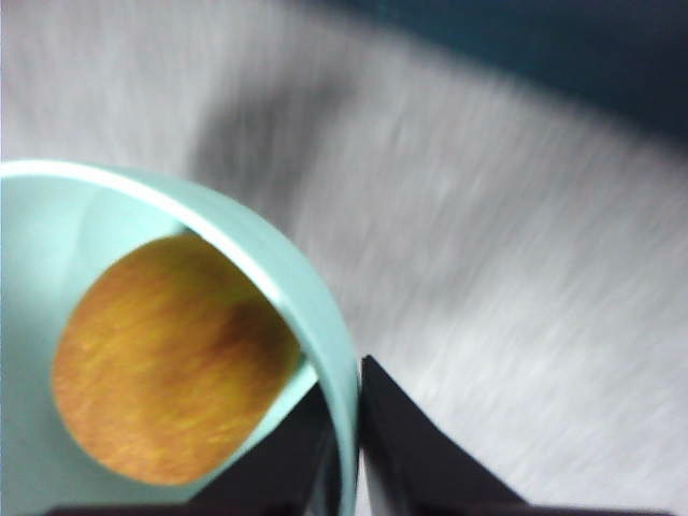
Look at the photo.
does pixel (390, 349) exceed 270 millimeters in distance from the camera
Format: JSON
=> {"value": false}
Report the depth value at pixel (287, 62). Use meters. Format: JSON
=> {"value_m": 0.171}
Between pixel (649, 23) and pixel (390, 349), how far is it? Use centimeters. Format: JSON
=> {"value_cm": 13.7}
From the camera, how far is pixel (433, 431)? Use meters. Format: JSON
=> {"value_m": 0.085}
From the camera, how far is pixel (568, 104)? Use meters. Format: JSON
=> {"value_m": 0.158}
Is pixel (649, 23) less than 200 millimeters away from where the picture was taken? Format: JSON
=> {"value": true}
